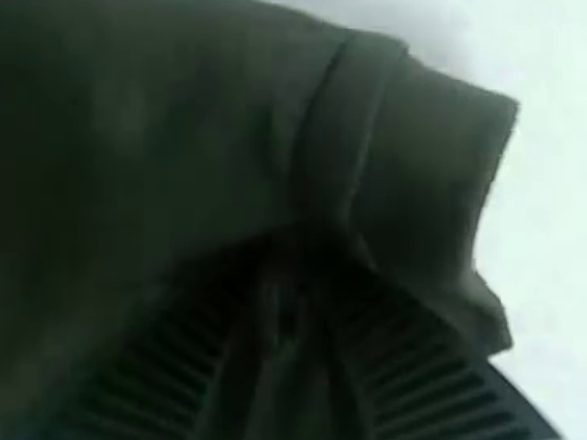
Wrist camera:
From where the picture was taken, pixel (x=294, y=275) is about 124 mm away.
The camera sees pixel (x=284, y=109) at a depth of 116 mm.
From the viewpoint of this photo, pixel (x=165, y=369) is 99 mm away.
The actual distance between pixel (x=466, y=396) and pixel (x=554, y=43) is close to 60 mm.
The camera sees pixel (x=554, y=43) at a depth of 115 mm.
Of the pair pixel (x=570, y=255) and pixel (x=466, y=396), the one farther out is pixel (x=570, y=255).
